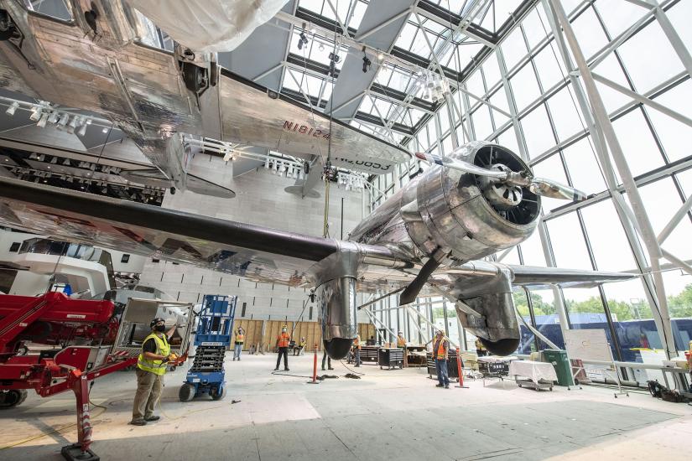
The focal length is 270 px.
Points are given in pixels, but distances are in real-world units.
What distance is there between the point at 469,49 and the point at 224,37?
1771 cm

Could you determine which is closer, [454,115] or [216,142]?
[454,115]

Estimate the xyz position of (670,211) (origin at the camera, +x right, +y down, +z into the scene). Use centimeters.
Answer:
(957, -56, 810)

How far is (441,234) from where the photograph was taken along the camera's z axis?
11.8ft

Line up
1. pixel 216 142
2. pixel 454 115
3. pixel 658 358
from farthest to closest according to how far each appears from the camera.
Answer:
pixel 216 142, pixel 454 115, pixel 658 358

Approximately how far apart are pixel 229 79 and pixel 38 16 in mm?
2457

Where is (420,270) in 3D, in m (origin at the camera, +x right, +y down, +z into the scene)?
(1.11, 0.59, 4.08)

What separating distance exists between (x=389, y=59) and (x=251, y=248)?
1277cm

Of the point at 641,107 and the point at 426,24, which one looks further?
the point at 426,24

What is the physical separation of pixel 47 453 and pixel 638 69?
52.4ft

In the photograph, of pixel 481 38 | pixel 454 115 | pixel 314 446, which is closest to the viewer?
pixel 314 446

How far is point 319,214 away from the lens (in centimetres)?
2433

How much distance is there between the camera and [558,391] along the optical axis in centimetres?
807

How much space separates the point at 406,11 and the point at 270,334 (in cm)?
2130

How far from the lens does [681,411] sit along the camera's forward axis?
5.65m

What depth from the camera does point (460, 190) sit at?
3371 millimetres

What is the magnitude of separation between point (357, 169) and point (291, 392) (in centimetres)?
595

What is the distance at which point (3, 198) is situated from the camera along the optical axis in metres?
2.95

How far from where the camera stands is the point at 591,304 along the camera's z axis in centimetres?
997

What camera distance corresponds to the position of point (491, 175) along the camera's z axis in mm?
3225

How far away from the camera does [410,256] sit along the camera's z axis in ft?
13.7

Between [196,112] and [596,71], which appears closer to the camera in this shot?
[196,112]

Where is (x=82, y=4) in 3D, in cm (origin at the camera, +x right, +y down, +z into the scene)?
(-337, -289, 352)
